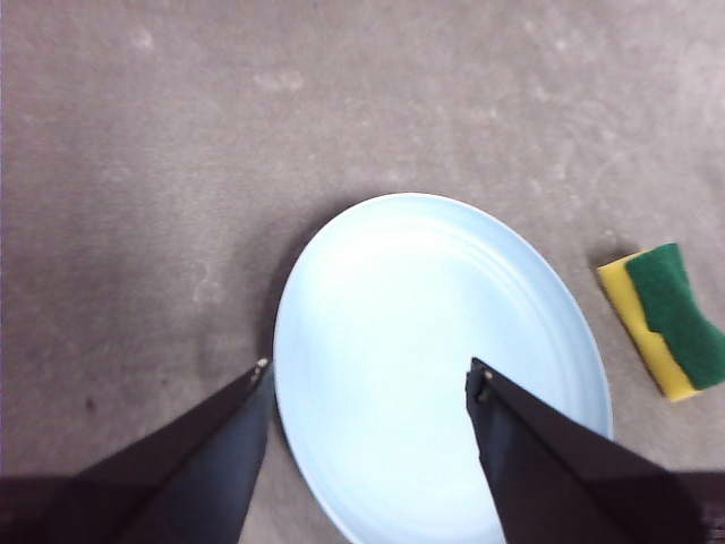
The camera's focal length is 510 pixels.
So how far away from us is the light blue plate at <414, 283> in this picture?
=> 30.5 centimeters.
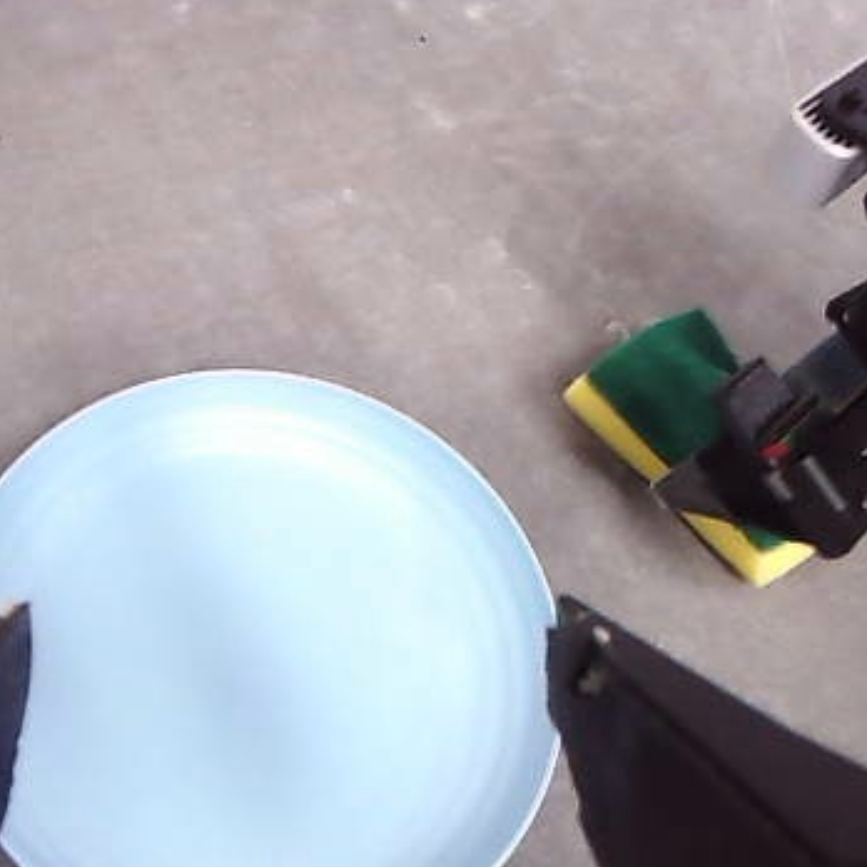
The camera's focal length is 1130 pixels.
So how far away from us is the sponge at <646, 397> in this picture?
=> 44.0 centimeters.
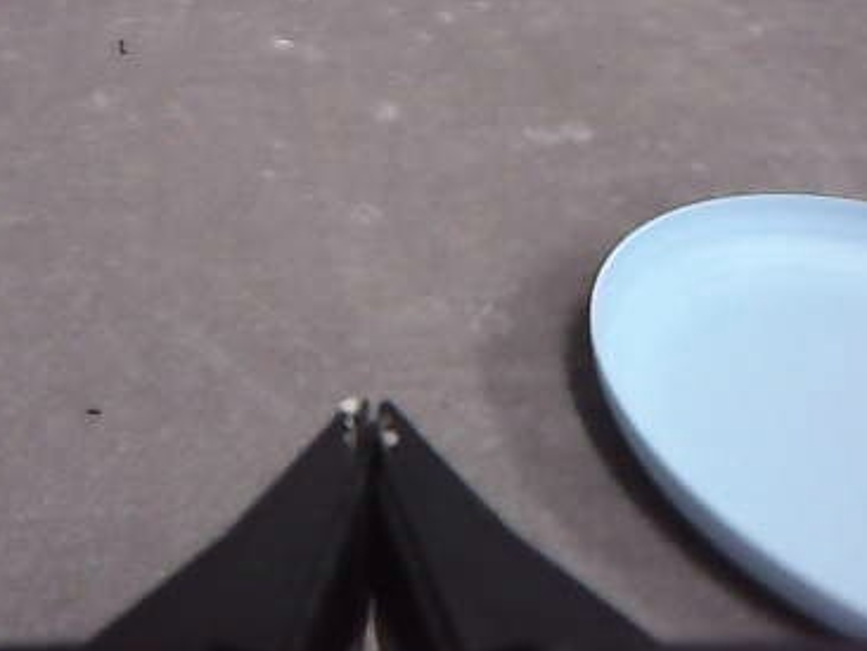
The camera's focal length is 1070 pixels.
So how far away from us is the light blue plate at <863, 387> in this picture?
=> 34.8 centimeters.
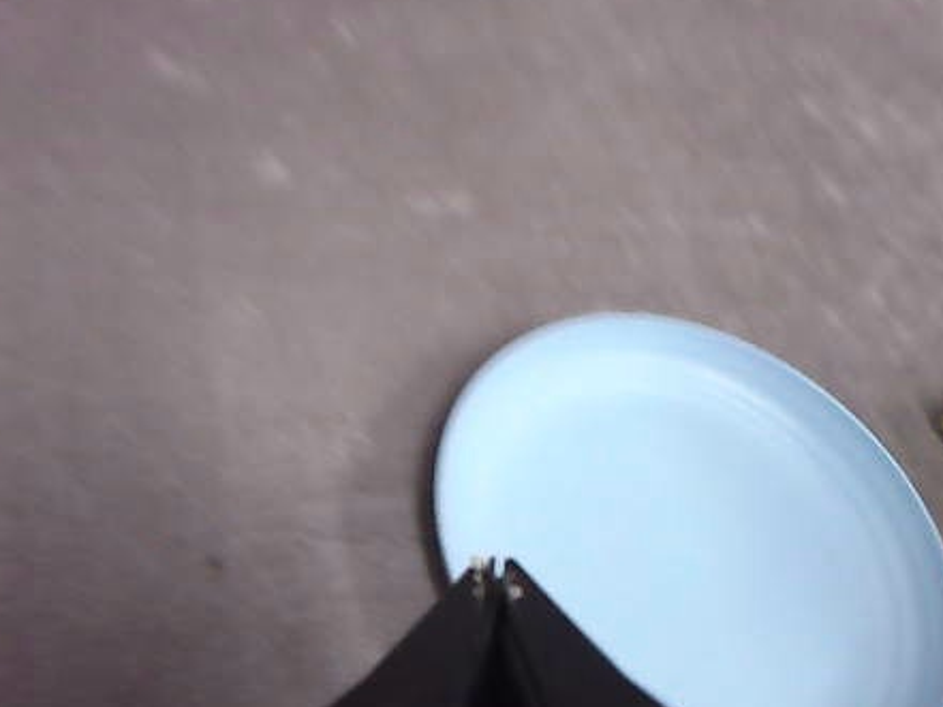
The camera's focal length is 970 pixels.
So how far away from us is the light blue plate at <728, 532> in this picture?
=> 38.6 centimeters.
